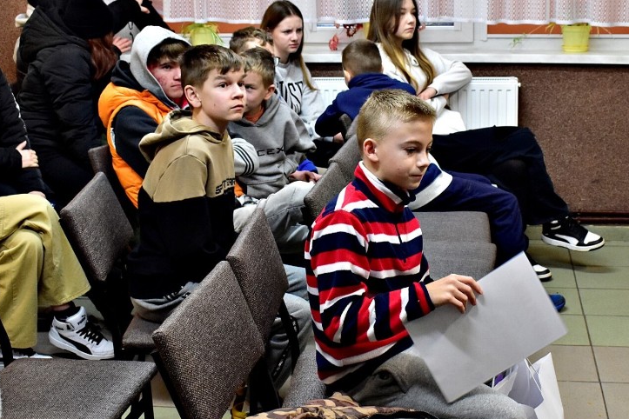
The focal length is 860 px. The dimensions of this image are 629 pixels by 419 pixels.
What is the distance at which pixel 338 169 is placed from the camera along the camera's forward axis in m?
2.91

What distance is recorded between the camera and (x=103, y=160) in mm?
3273

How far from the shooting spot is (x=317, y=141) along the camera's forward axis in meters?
4.02

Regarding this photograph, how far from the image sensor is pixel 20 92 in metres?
3.75

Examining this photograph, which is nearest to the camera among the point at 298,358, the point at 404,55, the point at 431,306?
the point at 431,306

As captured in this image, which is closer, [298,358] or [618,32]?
[298,358]

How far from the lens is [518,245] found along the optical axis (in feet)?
11.2

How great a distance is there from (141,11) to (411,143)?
8.86ft

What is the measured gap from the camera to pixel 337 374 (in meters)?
1.91

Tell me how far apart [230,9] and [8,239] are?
1.87m

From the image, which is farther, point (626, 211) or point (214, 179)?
point (626, 211)

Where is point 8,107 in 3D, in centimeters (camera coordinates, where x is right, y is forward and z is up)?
(-123, 345, 41)

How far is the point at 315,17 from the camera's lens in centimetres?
436

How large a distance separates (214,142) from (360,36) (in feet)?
7.42

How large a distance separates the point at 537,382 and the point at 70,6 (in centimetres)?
254

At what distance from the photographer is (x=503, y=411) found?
72.1 inches

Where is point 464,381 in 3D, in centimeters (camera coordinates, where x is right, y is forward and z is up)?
(30, 175, -35)

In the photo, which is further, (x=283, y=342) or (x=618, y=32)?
(x=618, y=32)

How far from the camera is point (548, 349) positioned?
3229mm

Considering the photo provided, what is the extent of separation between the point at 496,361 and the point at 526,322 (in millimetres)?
98

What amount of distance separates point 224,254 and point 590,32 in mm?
2727

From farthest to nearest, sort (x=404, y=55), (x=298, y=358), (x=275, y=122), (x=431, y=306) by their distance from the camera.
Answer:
(x=404, y=55) > (x=275, y=122) > (x=298, y=358) > (x=431, y=306)

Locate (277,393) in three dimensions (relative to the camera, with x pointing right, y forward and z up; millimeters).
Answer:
(-98, 2270, -484)
